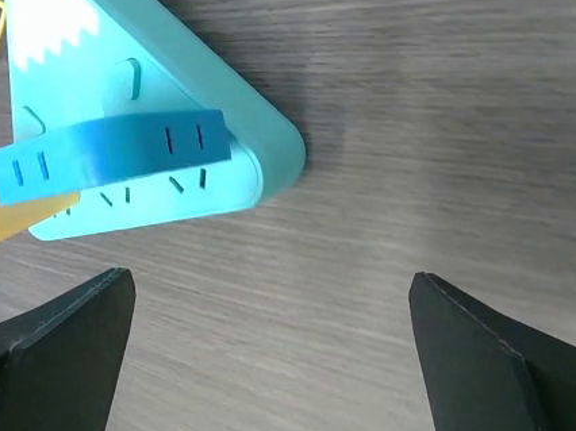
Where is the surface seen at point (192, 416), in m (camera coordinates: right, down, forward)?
(-0.048, 0.102, 0.266)

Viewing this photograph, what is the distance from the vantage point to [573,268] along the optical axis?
0.159 meters

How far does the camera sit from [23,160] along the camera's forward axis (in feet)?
0.466

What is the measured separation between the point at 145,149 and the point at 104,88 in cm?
6.9

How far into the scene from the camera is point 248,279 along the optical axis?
0.747 ft

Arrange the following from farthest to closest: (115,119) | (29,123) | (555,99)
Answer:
(29,123), (555,99), (115,119)

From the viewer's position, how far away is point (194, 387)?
0.856ft

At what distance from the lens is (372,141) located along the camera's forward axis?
7.28 inches

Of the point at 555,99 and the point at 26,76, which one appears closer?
the point at 555,99

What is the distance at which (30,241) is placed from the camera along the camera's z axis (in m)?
0.313

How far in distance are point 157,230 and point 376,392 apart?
124 millimetres

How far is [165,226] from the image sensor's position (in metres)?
0.249

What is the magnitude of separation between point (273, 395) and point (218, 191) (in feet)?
0.334

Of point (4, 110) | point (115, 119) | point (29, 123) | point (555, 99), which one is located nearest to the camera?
point (115, 119)

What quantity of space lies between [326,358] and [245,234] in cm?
6.1

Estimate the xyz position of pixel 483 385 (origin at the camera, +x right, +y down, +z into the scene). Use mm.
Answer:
(36, 31, 97)

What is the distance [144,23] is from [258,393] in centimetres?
16.2

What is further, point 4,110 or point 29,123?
point 4,110

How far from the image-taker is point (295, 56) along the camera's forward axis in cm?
19.4

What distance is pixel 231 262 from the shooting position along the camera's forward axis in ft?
0.759

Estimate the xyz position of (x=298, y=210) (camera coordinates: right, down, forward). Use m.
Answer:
(0.004, -0.002, 0.207)

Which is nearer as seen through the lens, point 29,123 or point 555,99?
point 555,99

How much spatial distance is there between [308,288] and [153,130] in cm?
10.0
